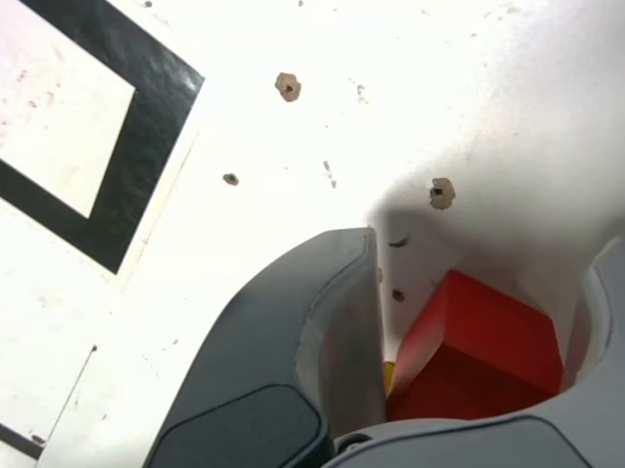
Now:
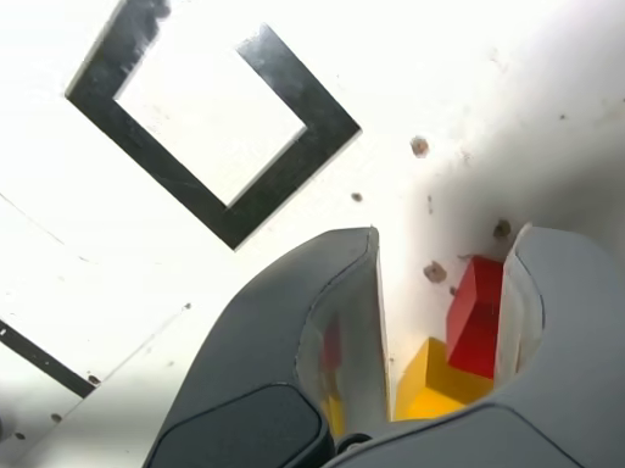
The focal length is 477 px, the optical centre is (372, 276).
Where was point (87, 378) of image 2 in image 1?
[31, 438]
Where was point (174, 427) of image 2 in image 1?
on the gripper
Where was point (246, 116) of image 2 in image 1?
[64, 91]
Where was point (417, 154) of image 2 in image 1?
[287, 97]
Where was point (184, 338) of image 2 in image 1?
[105, 386]
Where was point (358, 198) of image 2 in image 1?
[233, 180]
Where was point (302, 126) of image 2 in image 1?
[131, 90]
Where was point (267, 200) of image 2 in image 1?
[128, 202]
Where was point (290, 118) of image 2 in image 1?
[114, 82]
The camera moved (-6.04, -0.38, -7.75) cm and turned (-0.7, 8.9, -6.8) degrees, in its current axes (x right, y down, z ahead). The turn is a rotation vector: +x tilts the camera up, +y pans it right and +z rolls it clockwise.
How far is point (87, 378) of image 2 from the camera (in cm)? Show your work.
Match in image 1: (31, 438)
Lens distortion: small
With the camera's turn undone = (31, 438) rotated by (0.7, -8.9, 6.8) degrees = (-114, 402)
Parallax in x = -114 - 87 = -201 px
Pixels from centre = -114 - 372 = -486 px
Depth = (focal length · move right - pixels from centre · move ahead) / parallax = (477 · (-6.04) - (-486) · (-7.75)) / (-201) = (-2881.08 - 3766.5) / (-201) = -6647.58 / (-201) = 33.1 cm
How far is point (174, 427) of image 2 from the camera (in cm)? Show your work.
Match in image 1: it moves with the camera, so can't triangulate
Depth by eye ≈ 7.2 cm
